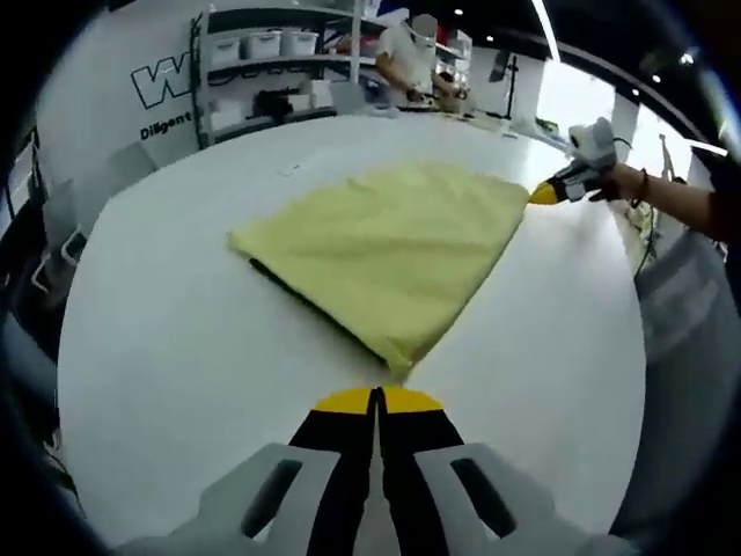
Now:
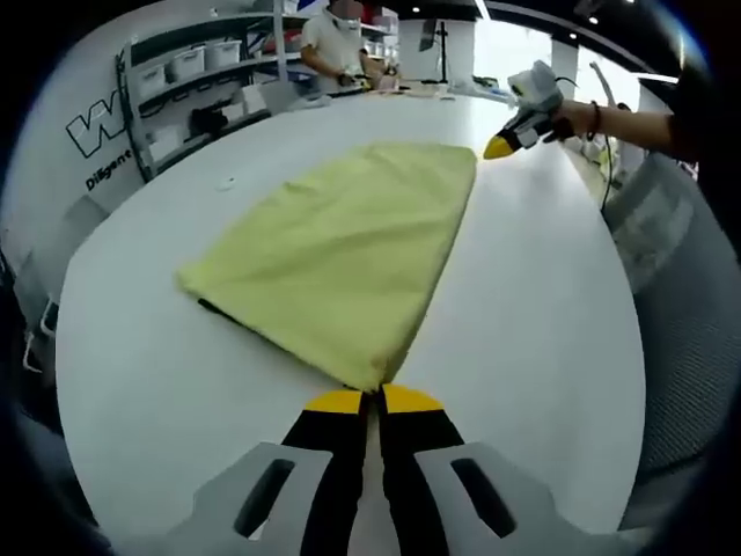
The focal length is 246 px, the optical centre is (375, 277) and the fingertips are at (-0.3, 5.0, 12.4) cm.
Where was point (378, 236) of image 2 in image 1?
[423, 246]
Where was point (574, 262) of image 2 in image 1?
[598, 317]
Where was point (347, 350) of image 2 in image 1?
[383, 334]
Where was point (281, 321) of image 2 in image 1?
[327, 295]
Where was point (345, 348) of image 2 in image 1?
[381, 331]
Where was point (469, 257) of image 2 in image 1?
[503, 285]
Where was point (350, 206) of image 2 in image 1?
[403, 213]
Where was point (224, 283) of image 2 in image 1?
[276, 251]
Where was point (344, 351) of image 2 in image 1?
[381, 334]
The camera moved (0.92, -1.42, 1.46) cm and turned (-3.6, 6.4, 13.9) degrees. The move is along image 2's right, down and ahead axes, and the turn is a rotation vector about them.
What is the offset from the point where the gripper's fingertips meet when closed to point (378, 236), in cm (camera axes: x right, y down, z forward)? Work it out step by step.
Same point in image 1: (423, 246)
Lens distortion: small
With the camera's turn undone = (423, 246) rotated by (3.6, -6.4, -13.9) degrees = (385, 223)
Disparity in y = 223 - 236 = -13 px
Pixels from centre = 223 - 277 = -54 px
Depth = (focal length * move down - pixels from centre * move ahead) / disparity = (246 * (-1.42) - (-54) * 1.46) / (-13) = (-349.32 - (-78.84)) / (-13) = -270.48 / (-13) = 20.8 cm
Right of the camera = (x - centre x) * depth / focal length = (378 - 375) * 20.8 / 246 = 0.3 cm
Down from the camera = (y - centre y) * depth / focal length = (236 - 277) * 20.8 / 246 = -3.5 cm
Offset = (right, down, depth) - fingertips = (0.3, -3.5, 20.8) - (-0.3, 5.0, 12.4) = (0.6, -8.5, 8.4) cm
Would closing now pinch that exact spot? no
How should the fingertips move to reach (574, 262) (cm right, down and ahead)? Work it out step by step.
Same point in image 1: (598, 317)
Lens distortion: too large to triangulate
Depth ~ 18.4 cm
Right of the camera ~ 19.7 cm
Down from the camera ~ -1.5 cm
Offset = (right, down, depth) - fingertips = (19.7, -1.5, 18.4) - (-0.3, 5.0, 12.4) = (20.0, -6.5, 6.0) cm
Would closing now pinch that exact spot? no
